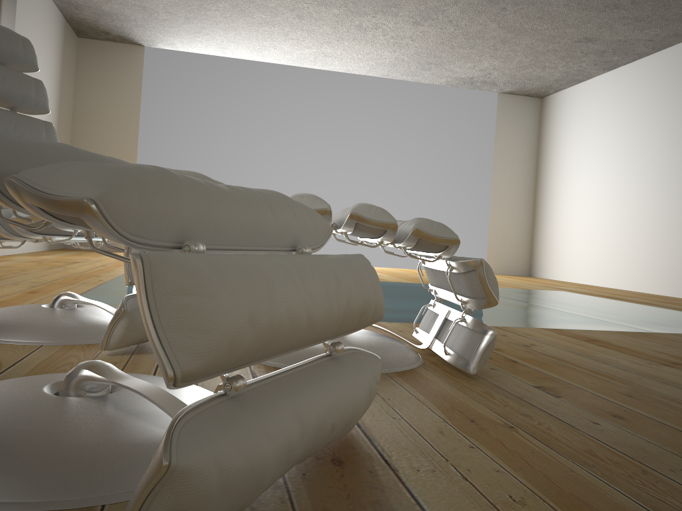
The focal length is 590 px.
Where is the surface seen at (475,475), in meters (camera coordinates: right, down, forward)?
(0.19, 0.34, 0.84)

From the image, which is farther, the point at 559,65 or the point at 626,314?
the point at 559,65

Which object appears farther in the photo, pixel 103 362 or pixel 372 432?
pixel 372 432

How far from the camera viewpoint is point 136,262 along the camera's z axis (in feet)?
1.72

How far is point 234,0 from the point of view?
5.43 meters

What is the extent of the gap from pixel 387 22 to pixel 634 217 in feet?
10.7

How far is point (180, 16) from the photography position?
592cm

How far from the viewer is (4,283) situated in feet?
9.41

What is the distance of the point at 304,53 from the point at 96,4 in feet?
7.34

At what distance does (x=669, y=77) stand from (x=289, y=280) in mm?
6315

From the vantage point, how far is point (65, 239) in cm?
157

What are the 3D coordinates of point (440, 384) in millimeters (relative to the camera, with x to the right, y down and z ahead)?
(234, 345, 1389)

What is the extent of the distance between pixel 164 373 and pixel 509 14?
5496mm

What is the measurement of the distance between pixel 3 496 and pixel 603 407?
3.71 ft

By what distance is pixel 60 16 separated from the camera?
6.04m

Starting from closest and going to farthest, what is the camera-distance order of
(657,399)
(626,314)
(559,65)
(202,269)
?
(202,269), (657,399), (626,314), (559,65)

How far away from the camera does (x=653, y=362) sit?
1.90 metres

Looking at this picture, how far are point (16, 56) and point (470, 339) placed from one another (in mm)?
1760

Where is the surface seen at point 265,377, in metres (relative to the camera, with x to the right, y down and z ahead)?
(-0.09, 0.17, 0.73)

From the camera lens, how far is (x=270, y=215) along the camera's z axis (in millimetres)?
864

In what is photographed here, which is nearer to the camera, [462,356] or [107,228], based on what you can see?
[107,228]

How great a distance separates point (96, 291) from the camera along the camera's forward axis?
279 centimetres

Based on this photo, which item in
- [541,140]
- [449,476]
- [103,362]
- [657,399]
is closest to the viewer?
[449,476]
